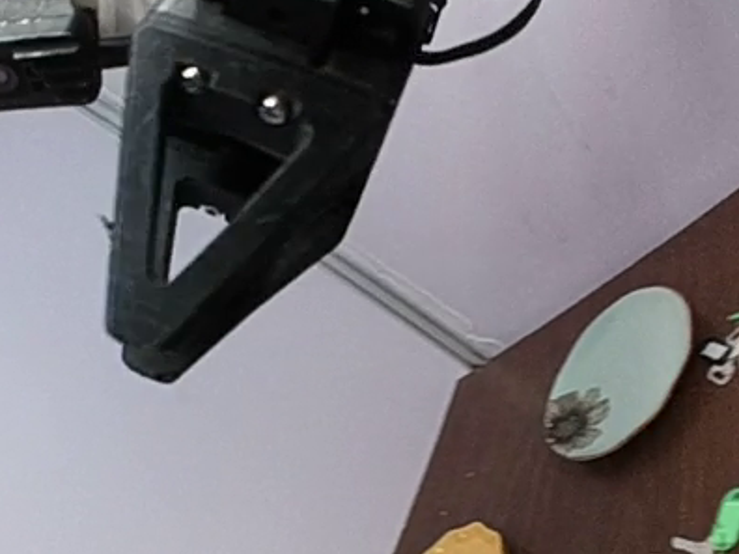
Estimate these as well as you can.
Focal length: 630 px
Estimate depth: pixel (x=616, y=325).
It's about 646 mm away.
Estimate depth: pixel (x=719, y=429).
It's about 440 mm away.
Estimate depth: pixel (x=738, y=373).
It's about 457 mm away.
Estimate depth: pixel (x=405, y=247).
It's about 937 mm away.
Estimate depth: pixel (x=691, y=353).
It's about 529 mm away.
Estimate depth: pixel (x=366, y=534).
It's about 802 mm away.
